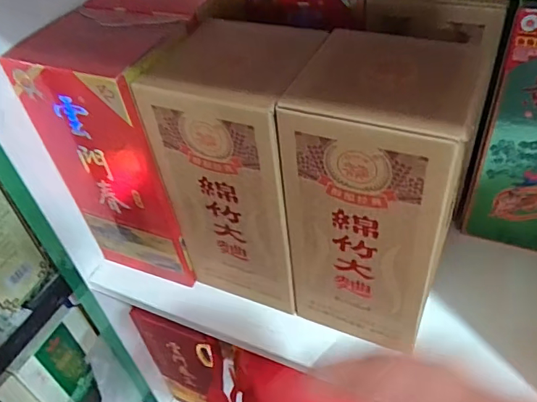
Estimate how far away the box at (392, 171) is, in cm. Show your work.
Opposite edges: (402, 35), (320, 324)
Actual span ≈ 26.7 cm
Apparent span = √((402 - 320)² + (324 - 35)²) = 300 px
Focal length ≈ 480 px
Depth = focal length · actual span / apparent span = 480 · 26.7 / 300 = 42.7 cm
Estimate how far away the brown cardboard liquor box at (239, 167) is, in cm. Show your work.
Opposite edges: (236, 22), (204, 284)
Actual span ≈ 26.5 cm
Apparent span = √((236 - 204)² + (284 - 22)²) = 264 px
Depth = focal length · actual span / apparent span = 480 · 26.5 / 264 = 48.2 cm
